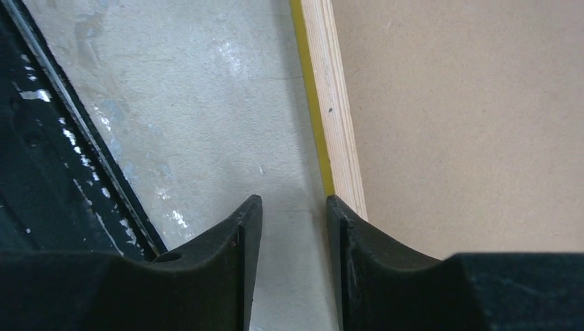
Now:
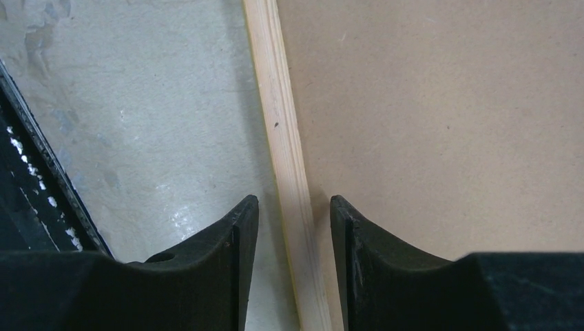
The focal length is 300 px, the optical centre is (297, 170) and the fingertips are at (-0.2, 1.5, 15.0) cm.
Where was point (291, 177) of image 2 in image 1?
[344, 160]
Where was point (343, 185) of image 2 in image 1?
[388, 168]
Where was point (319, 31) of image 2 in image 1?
[365, 19]
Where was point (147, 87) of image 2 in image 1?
[196, 76]
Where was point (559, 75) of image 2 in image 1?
out of view
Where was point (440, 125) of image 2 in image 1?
[477, 110]
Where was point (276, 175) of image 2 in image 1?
[330, 159]
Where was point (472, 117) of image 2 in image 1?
[505, 101]
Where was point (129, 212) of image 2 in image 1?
[181, 201]
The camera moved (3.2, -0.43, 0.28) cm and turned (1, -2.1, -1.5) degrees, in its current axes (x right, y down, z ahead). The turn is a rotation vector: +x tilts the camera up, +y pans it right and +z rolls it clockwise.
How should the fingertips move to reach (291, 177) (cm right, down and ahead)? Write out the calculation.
In image 1: (344, 160)
Lens distortion: small
Corrected for the turn = (344, 160) rotated by (-1, 2.1, 1.5) degrees = (355, 167)
Shift in x = 355 - 291 = 64 px
Pixels from centre = 355 - 297 = 58 px
Depth = (focal length * move right - pixels from centre * move ahead) / shift = (300 * 3.2 - 58 * 0.28) / 64 = (960 - 16.24) / 64 = 943.76 / 64 = 14.7 cm
Right of the camera = (x - centre x) * depth / focal length = (291 - 297) * 14.7 / 300 = -0.3 cm
Down from the camera = (y - centre y) * depth / focal length = (177 - 170) * 14.7 / 300 = 0.3 cm
From the fingertips = (right, down, depth) - fingertips = (-0.3, 0.3, 14.7) - (-0.2, 1.5, 15.0) = (-0.1, -1.2, -0.3) cm
Is that point where the fingertips would close? maybe
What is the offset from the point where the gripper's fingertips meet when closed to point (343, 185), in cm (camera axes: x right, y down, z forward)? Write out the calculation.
In image 1: (388, 168)
Lens distortion: small
Corrected for the turn = (388, 168) rotated by (-1, 2.1, 1.5) degrees = (400, 176)
Shift in x = 400 - 343 = 57 px
Pixels from centre = 400 - 297 = 103 px
Depth = (focal length * move right - pixels from centre * move ahead) / shift = (300 * 3.2 - 103 * 0.28) / 57 = (960 - 28.84) / 57 = 931.16 / 57 = 16.3 cm
Right of the camera = (x - centre x) * depth / focal length = (343 - 297) * 16.3 / 300 = 2.5 cm
Down from the camera = (y - centre y) * depth / focal length = (185 - 170) * 16.3 / 300 = 0.8 cm
From the fingertips = (right, down, depth) - fingertips = (2.5, 0.8, 16.3) - (-0.2, 1.5, 15.0) = (2.7, -0.7, 1.3) cm
Is that point where the fingertips would close? maybe
